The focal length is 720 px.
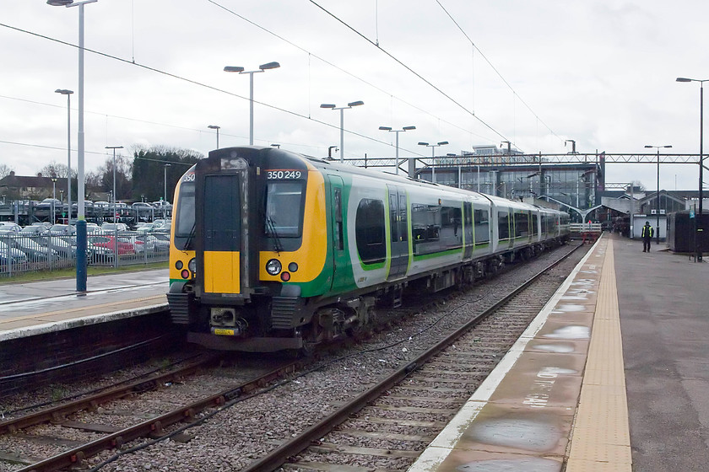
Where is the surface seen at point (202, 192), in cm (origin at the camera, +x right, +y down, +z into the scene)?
(-207, -59, 988)

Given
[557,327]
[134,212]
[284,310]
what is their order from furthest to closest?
[134,212], [557,327], [284,310]

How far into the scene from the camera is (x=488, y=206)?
76.5 feet

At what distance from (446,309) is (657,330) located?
534 centimetres

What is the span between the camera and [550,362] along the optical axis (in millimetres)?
9805

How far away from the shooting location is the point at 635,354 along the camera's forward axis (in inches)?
404

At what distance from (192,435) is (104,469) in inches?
43.7

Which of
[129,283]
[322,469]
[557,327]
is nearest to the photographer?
[322,469]

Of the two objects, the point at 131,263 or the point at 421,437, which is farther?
the point at 131,263

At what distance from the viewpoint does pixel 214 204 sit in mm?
9852

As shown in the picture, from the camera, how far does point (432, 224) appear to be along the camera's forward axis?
1574 cm

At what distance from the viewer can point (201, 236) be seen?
985 cm

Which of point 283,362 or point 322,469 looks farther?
point 283,362

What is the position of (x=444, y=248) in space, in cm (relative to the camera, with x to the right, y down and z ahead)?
(210, 29, 1688)

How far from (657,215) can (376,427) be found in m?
50.5

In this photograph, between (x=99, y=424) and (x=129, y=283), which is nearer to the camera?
(x=99, y=424)

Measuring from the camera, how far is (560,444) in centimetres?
612

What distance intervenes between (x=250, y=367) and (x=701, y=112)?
32.0 meters

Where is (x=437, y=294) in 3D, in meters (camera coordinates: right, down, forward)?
(2.25, 1.58, 19.52)

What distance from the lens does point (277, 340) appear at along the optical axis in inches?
382

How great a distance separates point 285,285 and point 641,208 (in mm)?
77388

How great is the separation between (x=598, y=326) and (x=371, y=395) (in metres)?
6.08

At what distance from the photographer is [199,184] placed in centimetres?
992
